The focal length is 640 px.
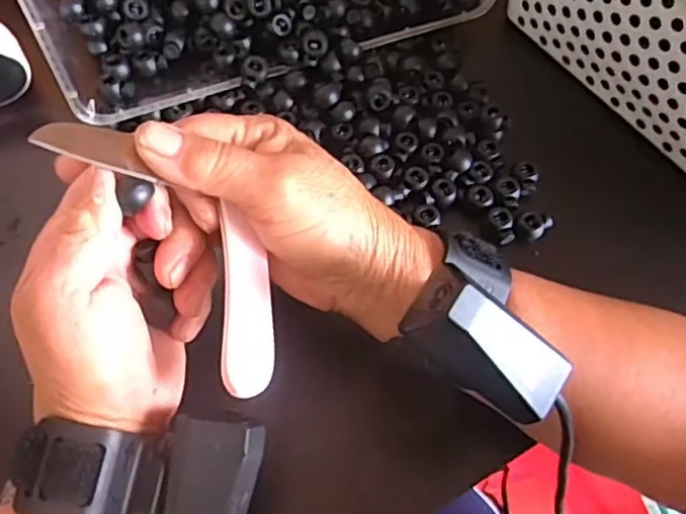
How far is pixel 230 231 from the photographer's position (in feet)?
0.880

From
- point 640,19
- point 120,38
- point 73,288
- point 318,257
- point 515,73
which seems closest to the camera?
point 73,288

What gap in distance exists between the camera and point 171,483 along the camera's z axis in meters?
0.252

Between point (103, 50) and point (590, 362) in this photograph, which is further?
point (103, 50)

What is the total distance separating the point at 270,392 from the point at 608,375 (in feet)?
0.649

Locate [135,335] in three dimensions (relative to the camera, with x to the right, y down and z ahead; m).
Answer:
(-0.085, 0.032, 0.262)

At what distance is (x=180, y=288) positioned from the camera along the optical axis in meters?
0.283

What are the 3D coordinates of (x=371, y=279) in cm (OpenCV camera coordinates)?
(1.3, 1.0, 27.9)

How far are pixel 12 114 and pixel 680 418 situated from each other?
0.431 meters

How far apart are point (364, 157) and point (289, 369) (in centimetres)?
14.2

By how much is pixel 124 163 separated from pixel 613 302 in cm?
23.1

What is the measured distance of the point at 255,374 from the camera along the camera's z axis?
262 mm

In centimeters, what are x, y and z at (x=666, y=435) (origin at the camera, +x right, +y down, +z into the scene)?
(14.2, 7.9, 28.1)

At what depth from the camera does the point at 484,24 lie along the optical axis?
481mm

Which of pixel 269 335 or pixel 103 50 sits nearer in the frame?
pixel 269 335

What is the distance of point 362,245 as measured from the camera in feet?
0.892

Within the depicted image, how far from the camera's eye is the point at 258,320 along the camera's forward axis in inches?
10.63

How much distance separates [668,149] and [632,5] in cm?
9.8

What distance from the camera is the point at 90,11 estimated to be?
1.340 ft

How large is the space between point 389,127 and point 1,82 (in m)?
0.248

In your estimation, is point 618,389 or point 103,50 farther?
point 103,50

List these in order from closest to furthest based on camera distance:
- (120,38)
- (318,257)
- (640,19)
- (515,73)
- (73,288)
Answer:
(73,288) → (318,257) → (640,19) → (120,38) → (515,73)

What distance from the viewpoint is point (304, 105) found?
42.2cm
